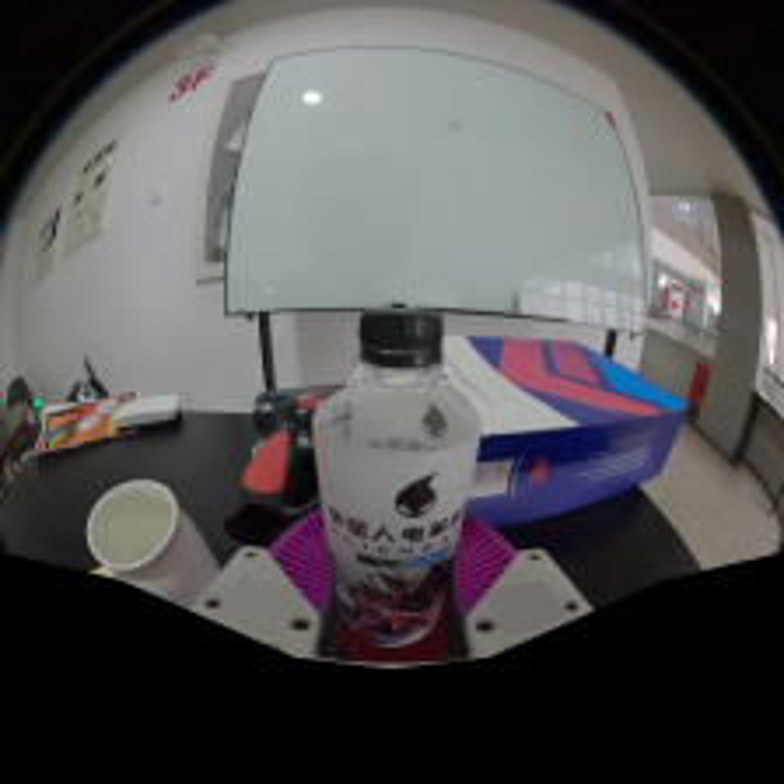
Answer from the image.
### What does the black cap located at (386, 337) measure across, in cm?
1.7 cm

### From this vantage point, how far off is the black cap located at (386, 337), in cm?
Estimated at 9.1 cm.

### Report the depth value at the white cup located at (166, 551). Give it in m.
The white cup located at (166, 551) sits about 0.112 m away.

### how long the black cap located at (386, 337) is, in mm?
Looks like 25 mm.

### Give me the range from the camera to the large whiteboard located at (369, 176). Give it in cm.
Looks like 57.4 cm.

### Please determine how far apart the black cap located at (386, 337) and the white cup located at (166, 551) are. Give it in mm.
Around 160 mm.

